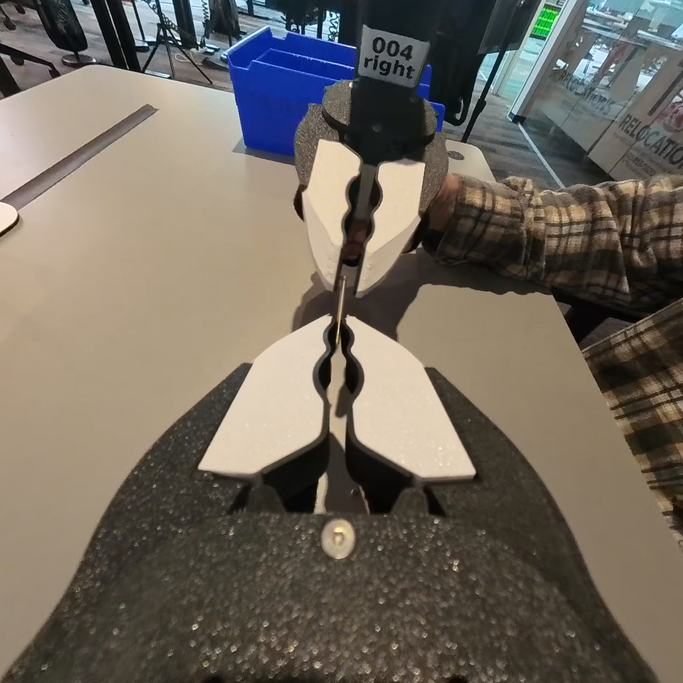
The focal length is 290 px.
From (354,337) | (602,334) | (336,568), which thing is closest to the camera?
(336,568)

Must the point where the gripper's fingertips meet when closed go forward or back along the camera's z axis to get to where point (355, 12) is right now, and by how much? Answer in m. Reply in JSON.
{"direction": "forward", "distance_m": 1.086}

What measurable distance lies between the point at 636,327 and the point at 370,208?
0.307 meters

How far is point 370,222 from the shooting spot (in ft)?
0.501

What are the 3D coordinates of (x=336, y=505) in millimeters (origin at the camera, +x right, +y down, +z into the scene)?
(-3, 102, 179)

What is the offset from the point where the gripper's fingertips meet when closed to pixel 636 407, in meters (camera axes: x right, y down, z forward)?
(0.299, 0.076, 0.145)

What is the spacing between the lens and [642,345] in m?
0.296

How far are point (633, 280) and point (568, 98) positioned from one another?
379.2cm

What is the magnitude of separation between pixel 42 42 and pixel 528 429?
14.761 feet

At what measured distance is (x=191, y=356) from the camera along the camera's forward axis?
0.730ft

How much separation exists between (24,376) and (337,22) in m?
4.733

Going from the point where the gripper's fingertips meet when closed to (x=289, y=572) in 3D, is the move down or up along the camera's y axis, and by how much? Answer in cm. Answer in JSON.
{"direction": "down", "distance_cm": 4.6}

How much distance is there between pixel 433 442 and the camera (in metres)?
0.071

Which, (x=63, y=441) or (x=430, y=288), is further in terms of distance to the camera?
(x=430, y=288)

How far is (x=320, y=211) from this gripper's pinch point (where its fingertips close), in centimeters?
5.8

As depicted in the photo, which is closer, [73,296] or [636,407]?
[73,296]

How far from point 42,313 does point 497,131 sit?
13.501ft

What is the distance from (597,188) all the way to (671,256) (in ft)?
0.313

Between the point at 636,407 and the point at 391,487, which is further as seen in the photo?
the point at 636,407

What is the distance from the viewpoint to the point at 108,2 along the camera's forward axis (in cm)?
208.8

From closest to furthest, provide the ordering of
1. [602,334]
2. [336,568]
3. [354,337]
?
[336,568] < [354,337] < [602,334]

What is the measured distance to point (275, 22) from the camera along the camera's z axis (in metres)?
4.264

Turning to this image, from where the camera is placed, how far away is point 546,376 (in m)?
0.265

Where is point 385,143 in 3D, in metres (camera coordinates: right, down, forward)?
(0.027, -0.121, 0.175)

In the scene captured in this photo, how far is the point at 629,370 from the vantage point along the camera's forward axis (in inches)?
11.85

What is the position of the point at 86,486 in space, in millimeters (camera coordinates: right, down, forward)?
(-147, 84, 165)

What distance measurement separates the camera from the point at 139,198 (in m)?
0.326
